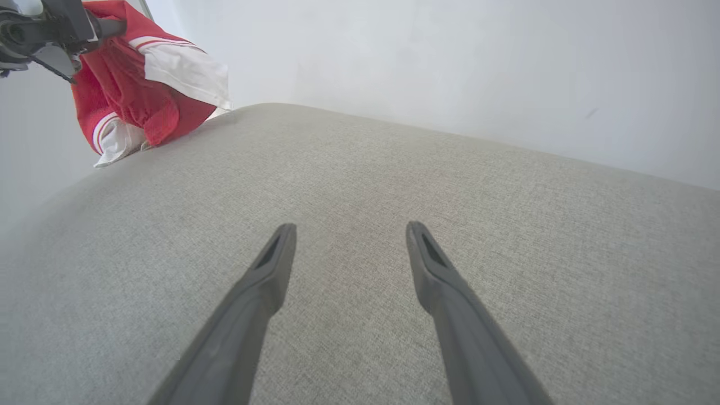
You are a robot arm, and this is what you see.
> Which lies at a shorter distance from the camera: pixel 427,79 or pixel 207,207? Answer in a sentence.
Comparing how far pixel 427,79 and pixel 207,207 are from the camera, the nearer is pixel 207,207.
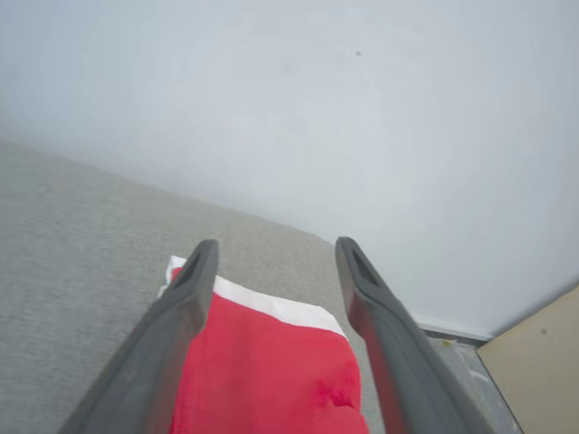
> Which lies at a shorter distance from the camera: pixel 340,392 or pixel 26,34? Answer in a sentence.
Comparing how far pixel 340,392 and pixel 26,34 are from the camera, the nearer is pixel 340,392.
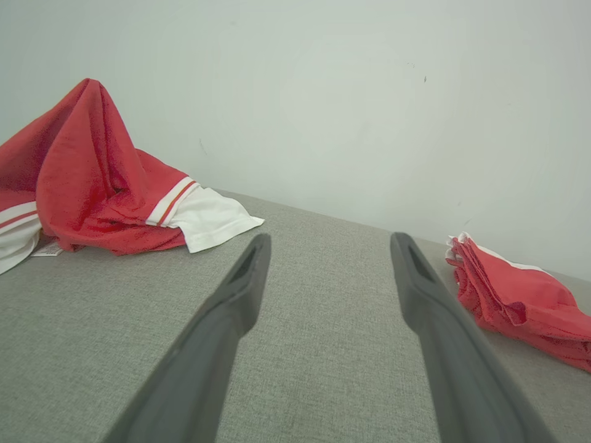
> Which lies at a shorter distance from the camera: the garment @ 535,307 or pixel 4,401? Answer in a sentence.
Comparing how far the garment @ 535,307 and pixel 4,401 are from the camera, the nearer is pixel 4,401.
